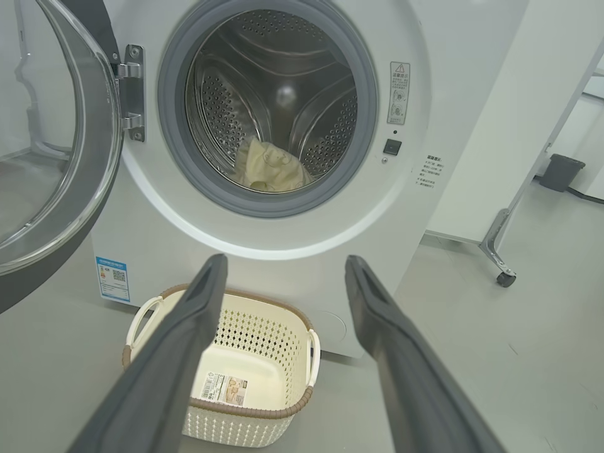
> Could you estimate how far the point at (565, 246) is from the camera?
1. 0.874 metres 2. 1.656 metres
2
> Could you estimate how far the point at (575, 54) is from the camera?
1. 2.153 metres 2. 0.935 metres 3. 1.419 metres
2
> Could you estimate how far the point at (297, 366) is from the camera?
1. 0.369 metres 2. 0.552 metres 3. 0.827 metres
2
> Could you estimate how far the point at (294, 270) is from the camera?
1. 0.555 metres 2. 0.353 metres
1
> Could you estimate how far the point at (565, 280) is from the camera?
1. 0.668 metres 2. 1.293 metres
2
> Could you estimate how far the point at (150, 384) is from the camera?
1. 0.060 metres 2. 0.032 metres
1
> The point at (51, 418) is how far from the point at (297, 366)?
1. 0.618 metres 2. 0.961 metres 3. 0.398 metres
3
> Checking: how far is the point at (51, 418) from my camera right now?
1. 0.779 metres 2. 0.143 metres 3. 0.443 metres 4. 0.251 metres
3
